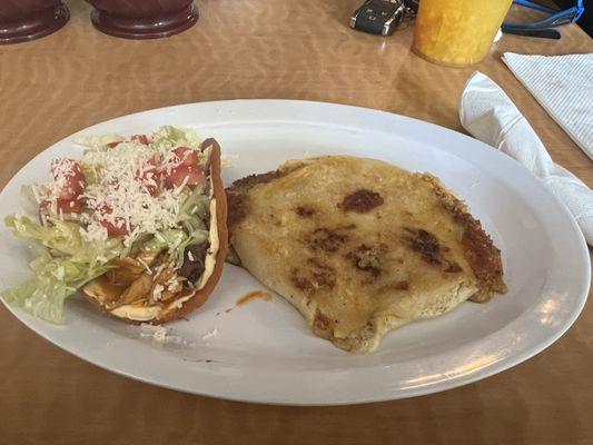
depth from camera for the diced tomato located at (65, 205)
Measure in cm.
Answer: 38.6 centimetres from the camera.
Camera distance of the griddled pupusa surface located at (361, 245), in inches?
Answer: It's about 15.8 inches away.
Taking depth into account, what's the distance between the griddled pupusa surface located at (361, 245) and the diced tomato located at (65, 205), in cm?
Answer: My estimate is 15.0 centimetres.
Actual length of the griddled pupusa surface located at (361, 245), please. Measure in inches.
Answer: Estimated 5.7 inches.
